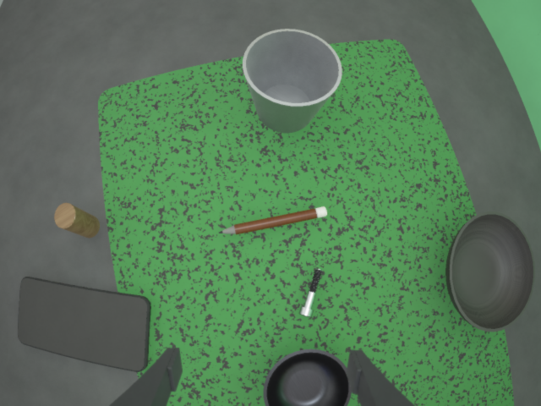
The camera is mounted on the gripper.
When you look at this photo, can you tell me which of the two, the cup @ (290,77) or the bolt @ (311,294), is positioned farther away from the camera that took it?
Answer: Farther: the cup
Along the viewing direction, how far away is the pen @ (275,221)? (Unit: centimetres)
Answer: I'd estimate 31.3 cm.
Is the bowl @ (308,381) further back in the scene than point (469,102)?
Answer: Nope
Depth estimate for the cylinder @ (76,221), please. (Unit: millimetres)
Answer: Depth: 264 mm.
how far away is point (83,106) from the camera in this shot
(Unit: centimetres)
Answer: Estimated at 34.5 cm.
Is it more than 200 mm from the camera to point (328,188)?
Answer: Yep
